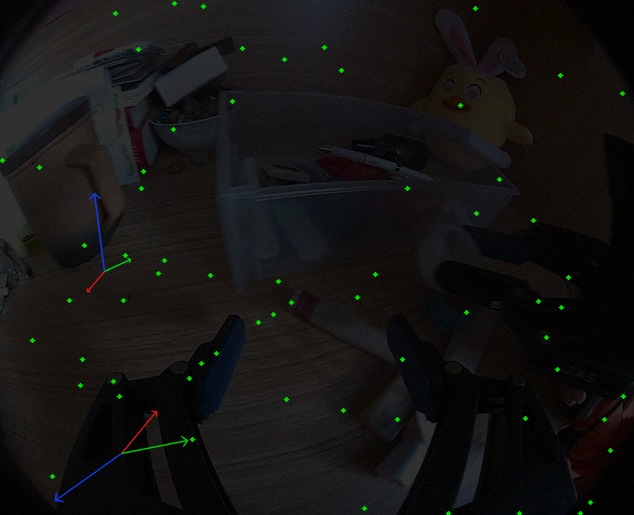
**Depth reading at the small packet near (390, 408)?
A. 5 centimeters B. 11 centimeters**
B

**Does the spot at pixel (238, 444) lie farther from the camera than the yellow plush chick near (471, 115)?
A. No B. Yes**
A

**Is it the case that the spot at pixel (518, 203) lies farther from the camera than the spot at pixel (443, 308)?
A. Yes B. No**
A

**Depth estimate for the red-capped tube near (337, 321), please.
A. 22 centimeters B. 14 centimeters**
B

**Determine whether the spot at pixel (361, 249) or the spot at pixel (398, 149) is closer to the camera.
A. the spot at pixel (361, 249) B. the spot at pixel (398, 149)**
A

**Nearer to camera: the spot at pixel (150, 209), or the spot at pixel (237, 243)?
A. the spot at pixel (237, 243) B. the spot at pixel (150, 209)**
A

